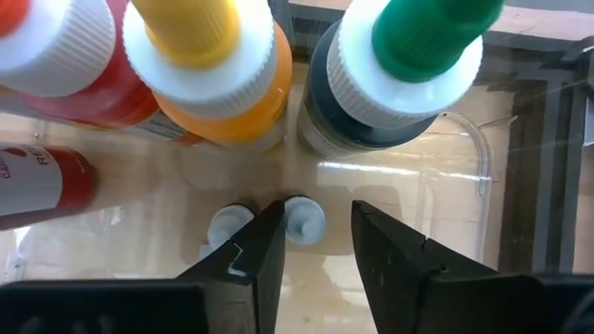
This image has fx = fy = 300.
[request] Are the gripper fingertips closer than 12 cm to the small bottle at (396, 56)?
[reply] Yes.
